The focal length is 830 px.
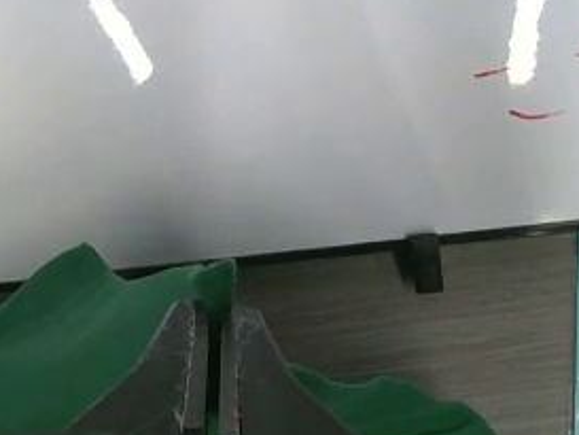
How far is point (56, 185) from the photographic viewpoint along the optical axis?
392 millimetres

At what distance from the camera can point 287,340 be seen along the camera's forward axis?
1.384 feet

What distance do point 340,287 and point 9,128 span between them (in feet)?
0.588

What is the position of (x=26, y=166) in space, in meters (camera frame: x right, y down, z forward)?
(-0.125, -0.024, 0.388)

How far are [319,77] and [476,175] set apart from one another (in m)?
0.084

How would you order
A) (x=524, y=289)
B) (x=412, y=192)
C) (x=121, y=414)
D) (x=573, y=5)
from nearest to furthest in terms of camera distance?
1. (x=121, y=414)
2. (x=573, y=5)
3. (x=412, y=192)
4. (x=524, y=289)

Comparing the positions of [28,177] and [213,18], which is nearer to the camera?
[213,18]

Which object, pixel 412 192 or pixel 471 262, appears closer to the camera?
pixel 412 192

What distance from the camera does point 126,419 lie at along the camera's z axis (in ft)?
0.293

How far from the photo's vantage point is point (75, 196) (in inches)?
15.51

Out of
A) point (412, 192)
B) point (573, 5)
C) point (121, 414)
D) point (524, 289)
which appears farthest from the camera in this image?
point (524, 289)

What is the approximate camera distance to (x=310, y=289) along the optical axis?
425mm

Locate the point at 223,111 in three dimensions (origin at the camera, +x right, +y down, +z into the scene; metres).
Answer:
(-0.030, -0.047, 0.371)

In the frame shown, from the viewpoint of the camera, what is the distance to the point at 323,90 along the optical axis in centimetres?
36.3

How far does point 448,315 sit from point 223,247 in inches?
4.56

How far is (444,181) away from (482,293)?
0.069 metres

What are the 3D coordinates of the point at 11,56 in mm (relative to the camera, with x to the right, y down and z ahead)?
(-124, -72, 363)

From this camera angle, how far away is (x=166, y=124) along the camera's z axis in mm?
375

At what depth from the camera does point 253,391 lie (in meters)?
0.100

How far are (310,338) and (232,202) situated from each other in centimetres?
8.3

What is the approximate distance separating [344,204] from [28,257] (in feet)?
0.526

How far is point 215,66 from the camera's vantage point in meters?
0.361

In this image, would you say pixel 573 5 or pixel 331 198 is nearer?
pixel 573 5
